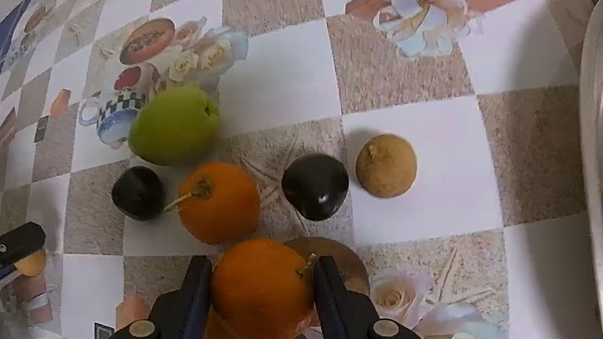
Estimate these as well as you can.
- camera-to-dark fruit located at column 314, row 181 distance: 12.9 cm.
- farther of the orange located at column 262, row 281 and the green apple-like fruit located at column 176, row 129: The green apple-like fruit.
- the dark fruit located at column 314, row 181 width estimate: 2.6 cm.
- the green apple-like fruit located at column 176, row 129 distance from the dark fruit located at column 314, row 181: 6.8 cm.
